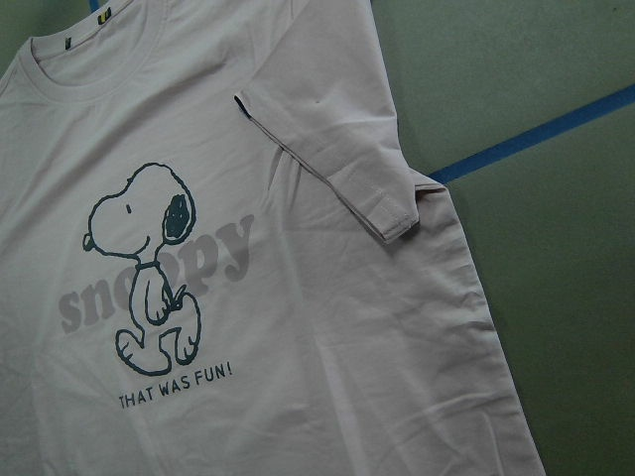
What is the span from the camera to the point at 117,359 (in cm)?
38.1

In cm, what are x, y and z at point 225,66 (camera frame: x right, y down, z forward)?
(-7.6, -13.8, 37.4)

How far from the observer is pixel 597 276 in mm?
259

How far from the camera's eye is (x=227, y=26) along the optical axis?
377mm

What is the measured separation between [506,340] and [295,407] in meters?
0.15

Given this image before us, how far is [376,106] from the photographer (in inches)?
12.61

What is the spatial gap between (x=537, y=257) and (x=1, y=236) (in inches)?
18.91

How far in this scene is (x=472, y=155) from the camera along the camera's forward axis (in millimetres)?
294

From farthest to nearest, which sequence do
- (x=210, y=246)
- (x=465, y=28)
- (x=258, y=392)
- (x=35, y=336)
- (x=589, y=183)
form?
(x=35, y=336), (x=210, y=246), (x=258, y=392), (x=465, y=28), (x=589, y=183)

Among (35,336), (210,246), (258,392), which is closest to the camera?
(258,392)

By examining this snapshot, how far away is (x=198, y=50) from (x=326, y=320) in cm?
25.0

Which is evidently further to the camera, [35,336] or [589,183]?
[35,336]

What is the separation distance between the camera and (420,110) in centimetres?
31.1

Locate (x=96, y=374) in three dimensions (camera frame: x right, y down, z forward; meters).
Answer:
(-0.188, 0.117, 0.388)

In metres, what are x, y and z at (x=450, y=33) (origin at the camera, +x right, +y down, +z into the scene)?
(0.089, -0.137, 0.308)

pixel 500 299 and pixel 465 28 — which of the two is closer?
pixel 500 299

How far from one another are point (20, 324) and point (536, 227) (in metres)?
0.45

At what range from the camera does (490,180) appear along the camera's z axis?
11.33 inches

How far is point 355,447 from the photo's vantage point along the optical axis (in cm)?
29.8

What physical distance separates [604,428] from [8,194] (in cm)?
53.1

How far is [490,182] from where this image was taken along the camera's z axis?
0.944 ft

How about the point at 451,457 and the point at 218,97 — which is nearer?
the point at 451,457

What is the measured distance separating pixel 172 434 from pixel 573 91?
36.6 cm
